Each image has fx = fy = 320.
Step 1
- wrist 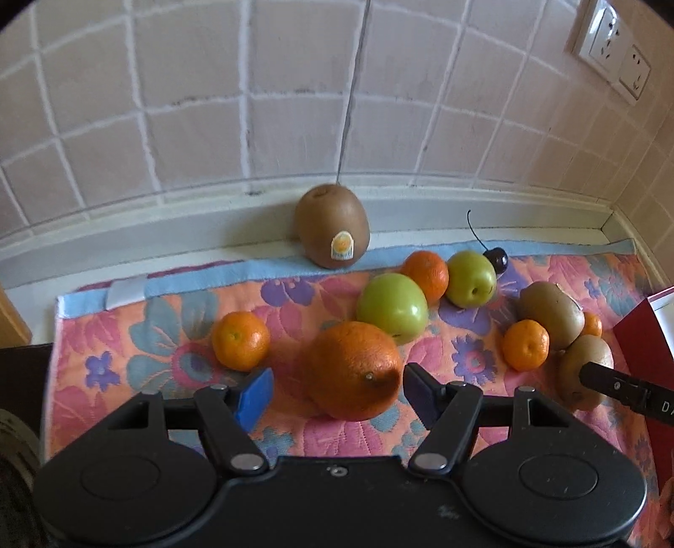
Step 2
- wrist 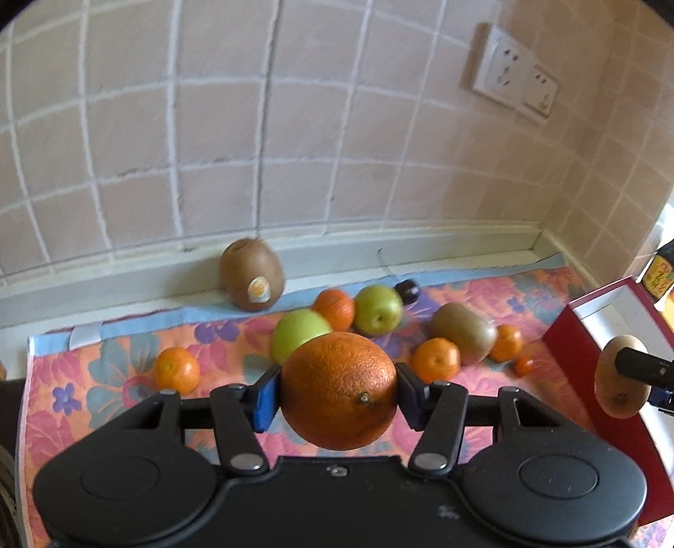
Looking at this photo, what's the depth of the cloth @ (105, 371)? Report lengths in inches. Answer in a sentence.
That's 7.9 inches.
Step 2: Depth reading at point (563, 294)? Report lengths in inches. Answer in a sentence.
It's roughly 16.4 inches from the lens.
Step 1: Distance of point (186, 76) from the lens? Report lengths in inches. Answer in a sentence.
I'd say 5.9 inches.
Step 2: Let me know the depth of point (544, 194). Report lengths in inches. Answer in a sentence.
Point (544, 194) sits about 17.9 inches away.
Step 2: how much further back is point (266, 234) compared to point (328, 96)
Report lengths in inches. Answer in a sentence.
It's 3.1 inches farther away.
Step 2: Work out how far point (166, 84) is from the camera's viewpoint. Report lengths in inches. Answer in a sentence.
Point (166, 84) sits about 6.7 inches away.
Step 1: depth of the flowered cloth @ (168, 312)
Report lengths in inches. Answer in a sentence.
The depth is 8.1 inches.
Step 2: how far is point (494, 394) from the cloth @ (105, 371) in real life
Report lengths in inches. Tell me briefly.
Approximately 13.9 inches.
